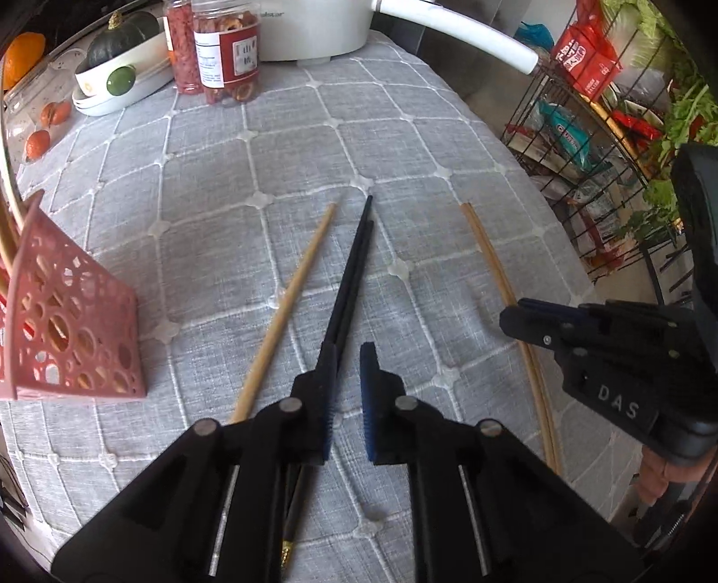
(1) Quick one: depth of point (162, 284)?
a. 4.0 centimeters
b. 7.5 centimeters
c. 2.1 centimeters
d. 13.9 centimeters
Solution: d.
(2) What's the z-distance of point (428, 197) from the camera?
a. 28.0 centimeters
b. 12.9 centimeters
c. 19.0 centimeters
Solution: c.
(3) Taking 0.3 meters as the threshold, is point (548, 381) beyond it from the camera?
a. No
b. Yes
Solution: a.
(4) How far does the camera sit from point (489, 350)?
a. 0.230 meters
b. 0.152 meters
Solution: b.
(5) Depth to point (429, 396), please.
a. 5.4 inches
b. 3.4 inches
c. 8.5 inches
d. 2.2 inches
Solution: a.
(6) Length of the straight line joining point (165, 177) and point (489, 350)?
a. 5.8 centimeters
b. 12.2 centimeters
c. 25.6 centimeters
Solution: c.
